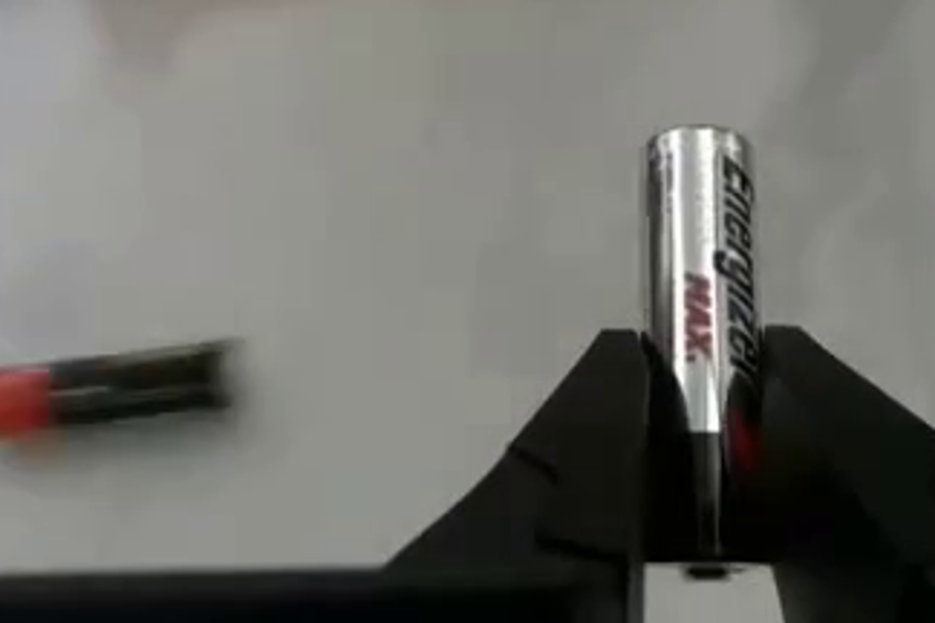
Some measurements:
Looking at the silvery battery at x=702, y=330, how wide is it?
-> 1.2 cm
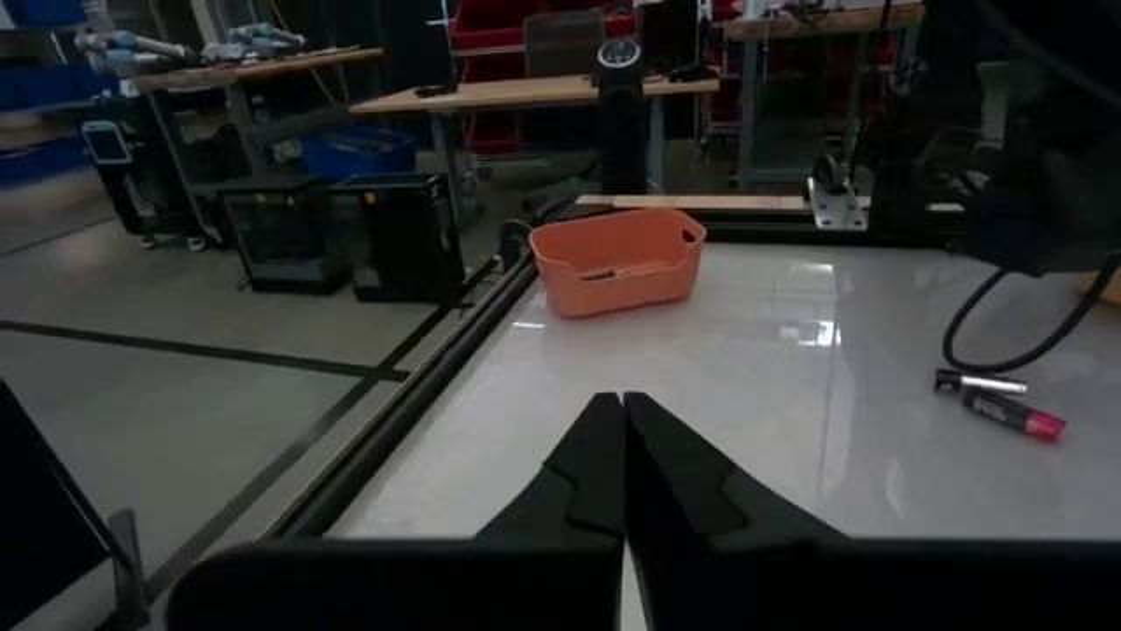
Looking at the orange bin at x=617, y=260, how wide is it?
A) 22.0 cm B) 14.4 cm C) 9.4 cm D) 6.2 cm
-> B) 14.4 cm
